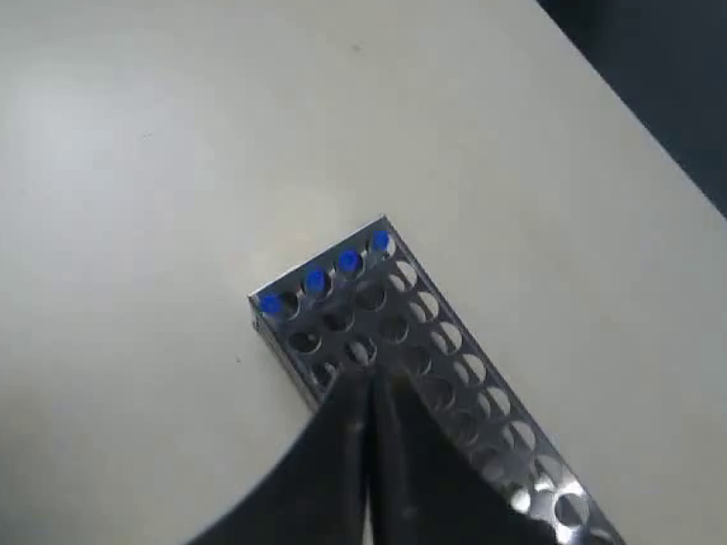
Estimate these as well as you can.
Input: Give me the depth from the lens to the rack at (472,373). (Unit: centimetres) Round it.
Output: 41 centimetres
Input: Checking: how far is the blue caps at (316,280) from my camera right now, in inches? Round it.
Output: 16 inches
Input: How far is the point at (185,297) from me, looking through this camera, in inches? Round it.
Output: 19 inches
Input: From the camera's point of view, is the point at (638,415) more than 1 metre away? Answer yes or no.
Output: no
